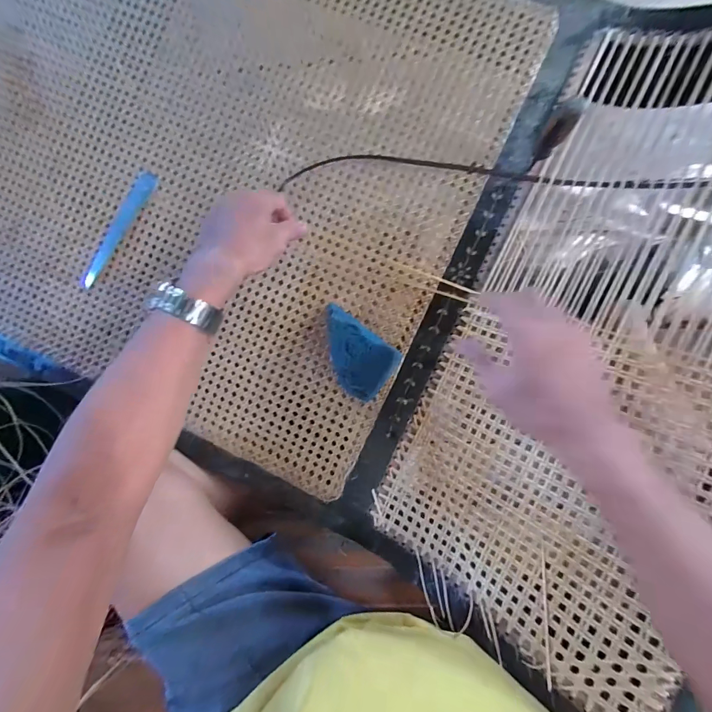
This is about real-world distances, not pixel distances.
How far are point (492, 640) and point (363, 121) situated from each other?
0.629 m

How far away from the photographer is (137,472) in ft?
0.908

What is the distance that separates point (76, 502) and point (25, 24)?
2.262 ft

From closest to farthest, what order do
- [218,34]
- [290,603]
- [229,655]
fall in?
[229,655], [290,603], [218,34]

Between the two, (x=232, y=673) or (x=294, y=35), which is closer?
(x=232, y=673)

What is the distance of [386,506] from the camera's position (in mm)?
456

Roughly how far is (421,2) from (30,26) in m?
0.552

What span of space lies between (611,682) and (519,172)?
53.3 cm

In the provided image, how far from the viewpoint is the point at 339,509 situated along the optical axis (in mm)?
473

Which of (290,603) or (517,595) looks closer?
(517,595)

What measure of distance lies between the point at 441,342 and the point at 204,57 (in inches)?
19.94

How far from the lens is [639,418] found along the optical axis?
0.337m

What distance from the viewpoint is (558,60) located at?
16.94 inches

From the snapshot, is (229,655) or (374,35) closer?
(229,655)

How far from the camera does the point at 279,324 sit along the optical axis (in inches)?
18.46

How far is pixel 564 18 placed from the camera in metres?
0.430

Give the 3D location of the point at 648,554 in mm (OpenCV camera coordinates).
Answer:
(213, 144, 254)

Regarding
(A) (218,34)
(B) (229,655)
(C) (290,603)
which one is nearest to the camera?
(B) (229,655)

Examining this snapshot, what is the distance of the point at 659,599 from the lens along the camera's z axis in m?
0.250

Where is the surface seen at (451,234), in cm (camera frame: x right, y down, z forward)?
(12.3, -15.7, 44.6)

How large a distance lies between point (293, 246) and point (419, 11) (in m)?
0.346

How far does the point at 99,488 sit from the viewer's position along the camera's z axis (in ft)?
0.837

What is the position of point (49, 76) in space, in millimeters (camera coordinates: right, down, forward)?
(-431, -394, 488)
